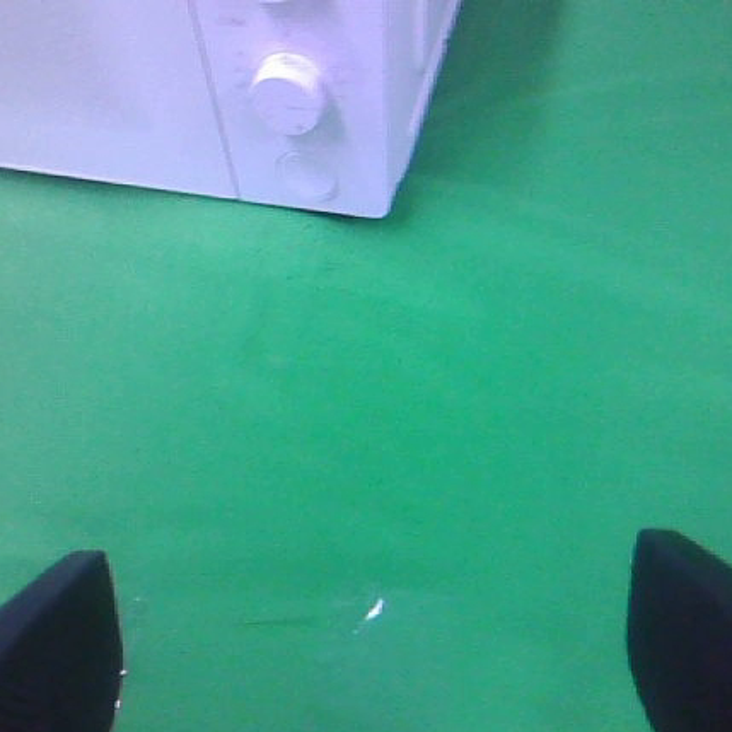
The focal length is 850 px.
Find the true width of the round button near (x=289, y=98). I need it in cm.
3.6
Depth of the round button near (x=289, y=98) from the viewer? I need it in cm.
41.6
